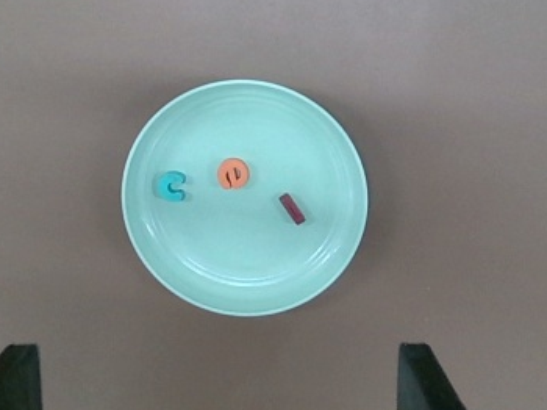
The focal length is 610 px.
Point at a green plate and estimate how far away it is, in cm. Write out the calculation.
Pixel: (228, 249)
Edge pixels: (122, 197), (366, 197)
Size in pixels = 366 - 122 = 244 px
Real size ~ 19.7 cm
Distance from the camera = focal length * real size / size in pixels = 610 * 19.7 / 244 = 49.2 cm
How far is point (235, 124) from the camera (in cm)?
49.4
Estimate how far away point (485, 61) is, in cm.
48.3
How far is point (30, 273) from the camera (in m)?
0.537
